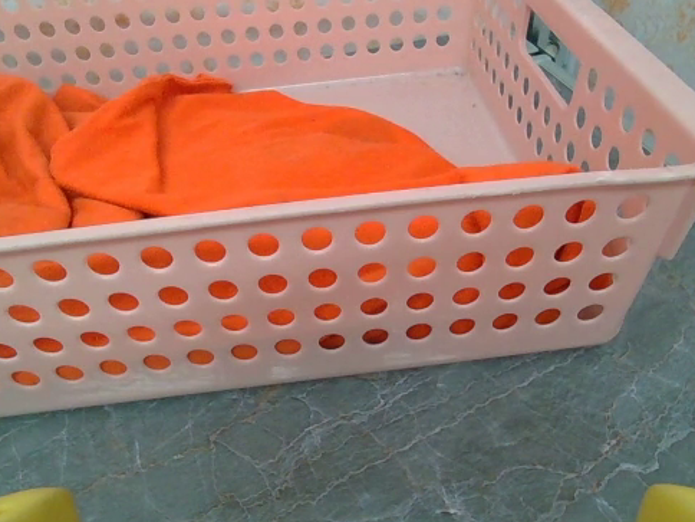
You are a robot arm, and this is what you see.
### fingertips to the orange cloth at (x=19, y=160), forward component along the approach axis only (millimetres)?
205 mm ahead.

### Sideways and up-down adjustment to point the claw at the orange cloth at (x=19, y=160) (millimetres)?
About 163 mm to the left and 16 mm up.

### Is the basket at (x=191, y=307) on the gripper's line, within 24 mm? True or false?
False.

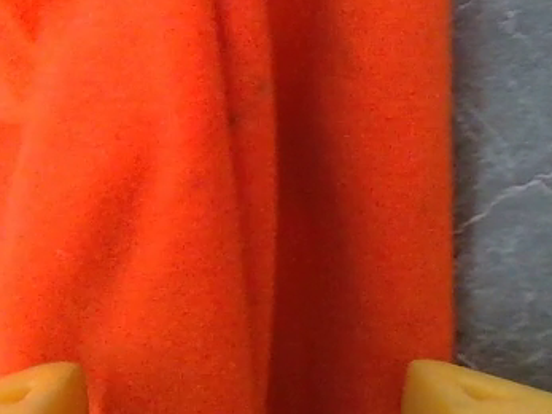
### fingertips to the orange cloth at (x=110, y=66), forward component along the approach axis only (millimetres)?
34 mm ahead.

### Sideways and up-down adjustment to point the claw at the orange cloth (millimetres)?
About 23 mm to the left and 40 mm up.

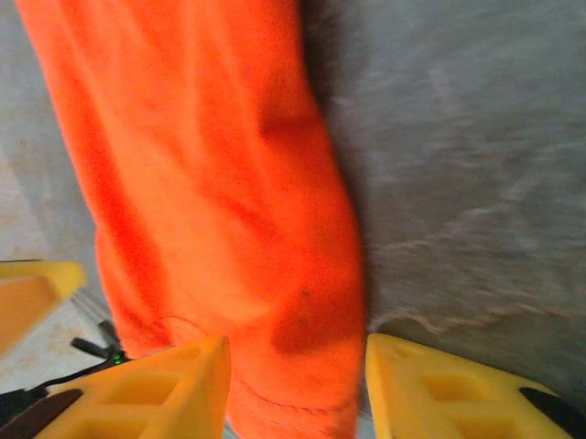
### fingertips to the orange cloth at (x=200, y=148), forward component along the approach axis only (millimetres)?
23 mm ahead.

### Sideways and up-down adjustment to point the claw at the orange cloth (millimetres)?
About 25 mm to the left and 48 mm up.

